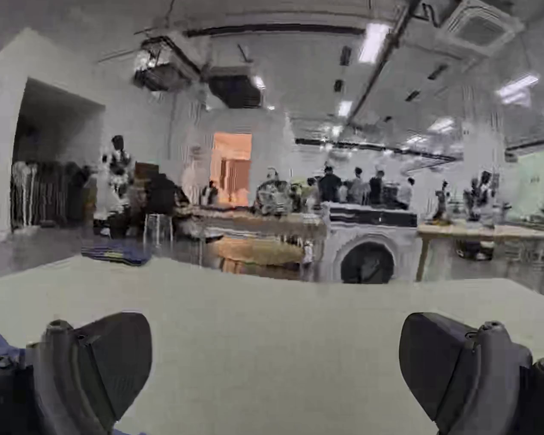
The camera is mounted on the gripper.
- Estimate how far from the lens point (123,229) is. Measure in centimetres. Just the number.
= 323.0
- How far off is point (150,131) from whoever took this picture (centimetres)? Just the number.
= 533.9
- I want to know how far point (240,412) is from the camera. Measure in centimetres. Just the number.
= 31.4
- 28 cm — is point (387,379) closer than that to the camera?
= no
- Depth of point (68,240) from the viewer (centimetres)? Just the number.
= 268.5
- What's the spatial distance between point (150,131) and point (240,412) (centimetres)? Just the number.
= 633.3
